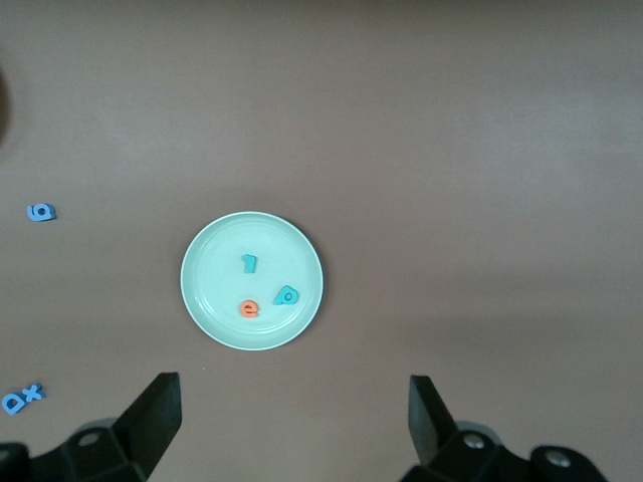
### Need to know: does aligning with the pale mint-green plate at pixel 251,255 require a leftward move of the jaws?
Yes

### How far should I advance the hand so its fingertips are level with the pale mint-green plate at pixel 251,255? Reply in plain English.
In the pointing direction, the distance still to close between the jaws and the pale mint-green plate at pixel 251,255 is 39.3 centimeters.

